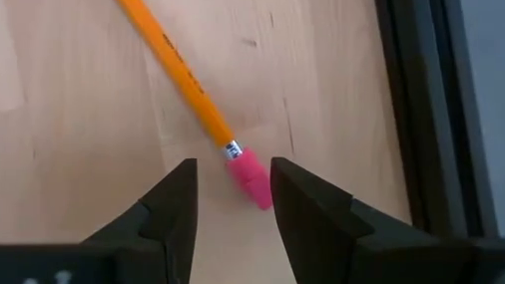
The sideways correction needed to align the end effector with the orange pencil is 0.006 meters right.
Ignoring sideways offset, the orange pencil is ahead of the fingertips along the gripper's pointing direction by 0.018 meters.
